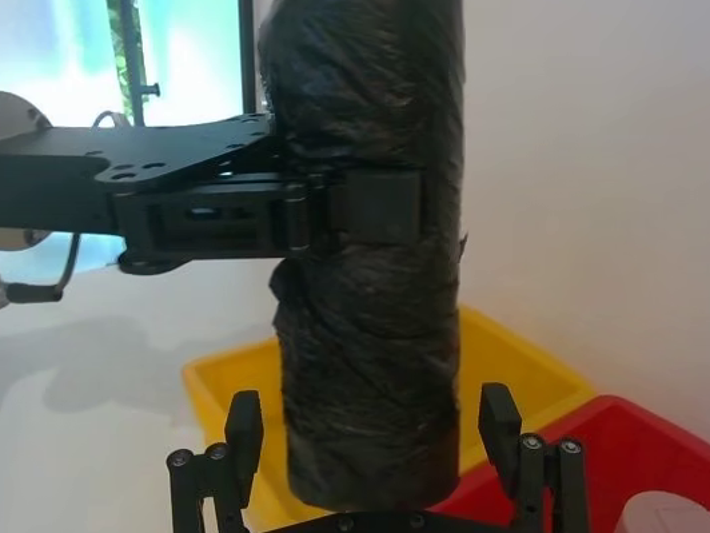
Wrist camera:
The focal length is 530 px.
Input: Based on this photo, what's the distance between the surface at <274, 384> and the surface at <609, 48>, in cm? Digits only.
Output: 34.7
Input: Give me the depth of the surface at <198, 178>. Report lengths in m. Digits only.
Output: 0.138
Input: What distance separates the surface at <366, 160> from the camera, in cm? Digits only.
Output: 13.4
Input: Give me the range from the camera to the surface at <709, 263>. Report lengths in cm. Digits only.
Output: 34.8
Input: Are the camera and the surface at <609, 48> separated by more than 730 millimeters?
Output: No.
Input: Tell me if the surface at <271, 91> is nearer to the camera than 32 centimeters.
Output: Yes.
